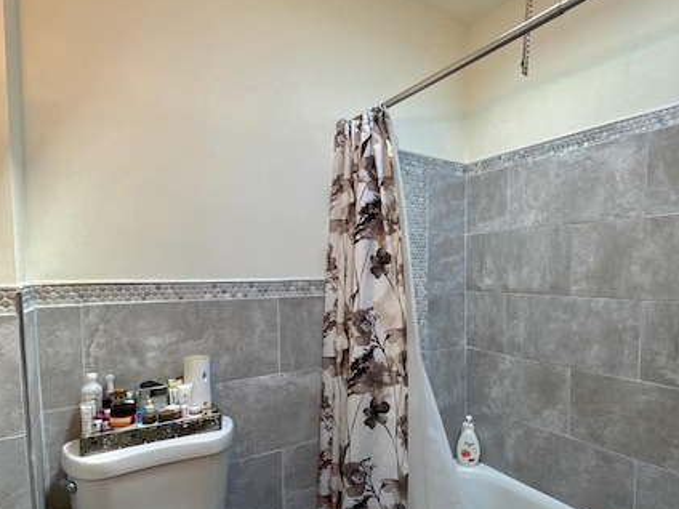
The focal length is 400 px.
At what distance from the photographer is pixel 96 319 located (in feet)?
4.03

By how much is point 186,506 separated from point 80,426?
370 mm

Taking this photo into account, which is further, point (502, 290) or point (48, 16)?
point (502, 290)

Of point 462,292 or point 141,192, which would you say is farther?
point 462,292

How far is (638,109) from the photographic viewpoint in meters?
1.26

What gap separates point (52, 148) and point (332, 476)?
1.34 metres

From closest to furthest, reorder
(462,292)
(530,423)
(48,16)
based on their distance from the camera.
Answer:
1. (48,16)
2. (530,423)
3. (462,292)

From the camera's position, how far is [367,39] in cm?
169

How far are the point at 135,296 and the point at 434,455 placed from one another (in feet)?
3.72

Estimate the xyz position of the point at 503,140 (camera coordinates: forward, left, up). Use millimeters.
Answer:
(1734, -738, 494)

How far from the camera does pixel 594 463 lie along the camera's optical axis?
1260mm

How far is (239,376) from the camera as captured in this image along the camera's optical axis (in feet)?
4.51

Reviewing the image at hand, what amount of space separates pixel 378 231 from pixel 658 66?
3.44ft

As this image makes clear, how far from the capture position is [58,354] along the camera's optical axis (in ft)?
3.89

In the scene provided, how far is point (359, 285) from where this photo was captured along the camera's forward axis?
4.55 feet

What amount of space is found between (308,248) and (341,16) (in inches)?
35.2

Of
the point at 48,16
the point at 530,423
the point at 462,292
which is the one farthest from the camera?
the point at 462,292

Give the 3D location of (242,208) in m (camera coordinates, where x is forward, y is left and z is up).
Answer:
(1.43, 0.31, 0.14)

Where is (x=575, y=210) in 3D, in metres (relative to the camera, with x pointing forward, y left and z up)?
(1.40, -0.89, 0.16)

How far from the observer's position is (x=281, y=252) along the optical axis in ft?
4.86

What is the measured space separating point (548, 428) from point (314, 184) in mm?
1324

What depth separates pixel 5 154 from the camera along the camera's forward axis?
1071mm

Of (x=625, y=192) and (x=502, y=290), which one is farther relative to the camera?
(x=502, y=290)
